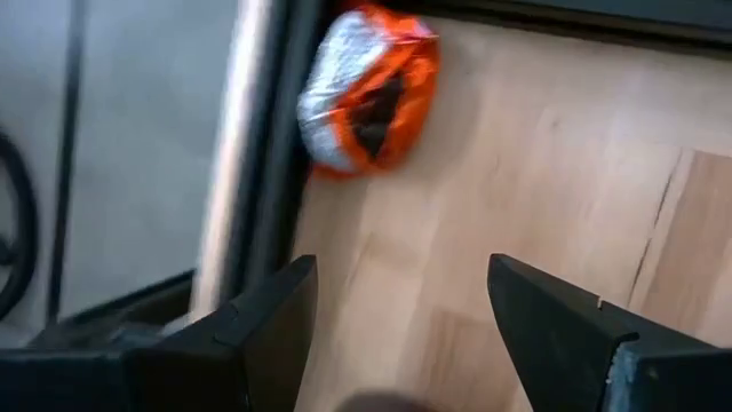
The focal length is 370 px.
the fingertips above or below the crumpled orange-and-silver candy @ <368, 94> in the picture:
Below
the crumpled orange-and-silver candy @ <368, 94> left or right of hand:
Left
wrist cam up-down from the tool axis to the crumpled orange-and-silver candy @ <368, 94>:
0.048 m up
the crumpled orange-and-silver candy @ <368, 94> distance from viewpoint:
0.113 m
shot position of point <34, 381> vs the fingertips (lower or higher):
Lower
